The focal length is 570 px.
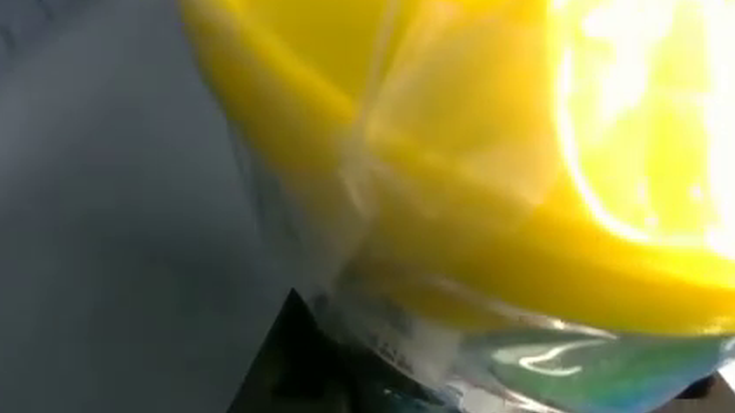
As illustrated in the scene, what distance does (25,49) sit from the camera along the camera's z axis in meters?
0.31

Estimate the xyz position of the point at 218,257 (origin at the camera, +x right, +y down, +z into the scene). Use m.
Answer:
(-0.065, 0.023, 0.257)

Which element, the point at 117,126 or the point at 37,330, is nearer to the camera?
the point at 37,330

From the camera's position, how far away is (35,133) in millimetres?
284

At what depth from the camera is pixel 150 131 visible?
28.9 centimetres

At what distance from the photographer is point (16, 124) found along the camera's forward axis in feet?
0.94

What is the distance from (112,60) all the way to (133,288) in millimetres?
129

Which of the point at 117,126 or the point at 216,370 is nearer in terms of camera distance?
the point at 216,370

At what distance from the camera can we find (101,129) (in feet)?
0.94

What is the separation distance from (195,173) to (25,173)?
74 millimetres

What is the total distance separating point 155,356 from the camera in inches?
9.28

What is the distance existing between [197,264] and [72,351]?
2.30 inches

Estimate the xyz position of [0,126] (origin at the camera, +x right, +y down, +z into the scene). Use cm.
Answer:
(-17.0, -3.7, 28.5)

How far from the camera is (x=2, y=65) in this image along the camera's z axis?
0.30 m

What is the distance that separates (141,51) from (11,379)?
171 millimetres

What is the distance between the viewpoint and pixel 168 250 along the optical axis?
0.26 meters

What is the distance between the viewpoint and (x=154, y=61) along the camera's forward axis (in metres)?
0.31

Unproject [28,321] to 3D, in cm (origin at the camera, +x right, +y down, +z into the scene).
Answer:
(-13.7, 4.7, 24.1)

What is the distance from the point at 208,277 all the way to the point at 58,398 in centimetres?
7.2
